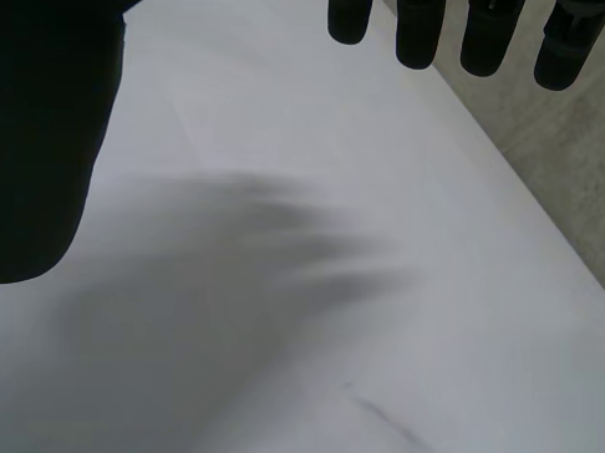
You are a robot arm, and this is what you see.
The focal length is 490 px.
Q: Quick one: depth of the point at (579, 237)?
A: 60.1 cm.
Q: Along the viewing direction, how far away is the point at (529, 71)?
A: 64.3 cm.
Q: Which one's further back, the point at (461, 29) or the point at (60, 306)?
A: The point at (461, 29).
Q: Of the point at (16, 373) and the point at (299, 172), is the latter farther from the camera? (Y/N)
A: Y.
